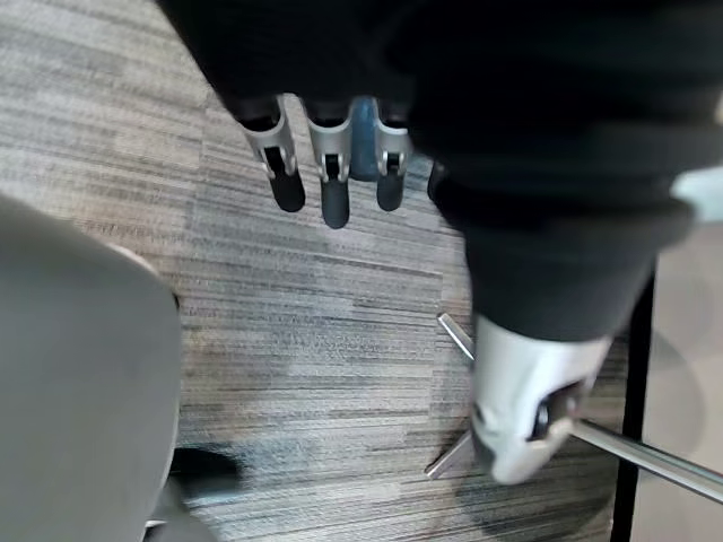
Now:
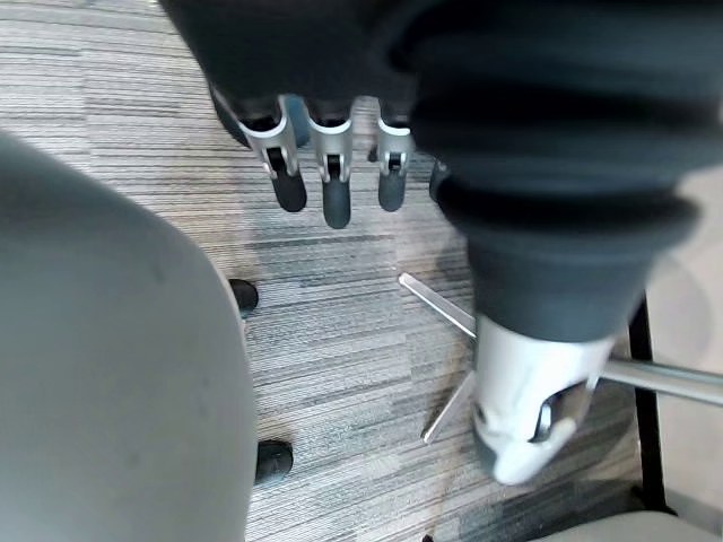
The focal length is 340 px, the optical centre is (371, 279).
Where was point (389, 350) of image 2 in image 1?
[414, 382]
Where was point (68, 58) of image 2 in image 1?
hidden
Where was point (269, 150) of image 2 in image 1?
on the gripper
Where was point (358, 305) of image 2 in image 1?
[398, 333]
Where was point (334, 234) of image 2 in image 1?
[392, 263]
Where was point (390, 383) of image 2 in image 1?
[409, 413]
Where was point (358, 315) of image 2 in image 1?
[396, 343]
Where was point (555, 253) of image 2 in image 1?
on the gripper
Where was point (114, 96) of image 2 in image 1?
hidden
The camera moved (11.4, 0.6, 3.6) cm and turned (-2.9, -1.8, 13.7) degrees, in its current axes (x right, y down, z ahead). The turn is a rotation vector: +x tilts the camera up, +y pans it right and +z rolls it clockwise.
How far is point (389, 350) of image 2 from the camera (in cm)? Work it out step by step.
Same point in image 1: (414, 382)
Lens distortion: small
With the camera's turn undone = (414, 382) rotated by (2.9, 1.8, -13.7) degrees = (445, 350)
Parallax in x = 445 − 389 = 56 px
Pixels from centre = 445 − 371 = 74 px
Depth = (focal length × move right − pixels from centre × move ahead) ÷ parallax = (340 × 11.4 − 74 × 3.6) ÷ 56 = (3876 − 266.4) ÷ 56 = 3609.6 ÷ 56 = 64.5 cm
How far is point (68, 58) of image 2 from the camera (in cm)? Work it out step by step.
Same point in image 1: hidden, so can't triangulate
Estimated depth ≈ 46.3 cm
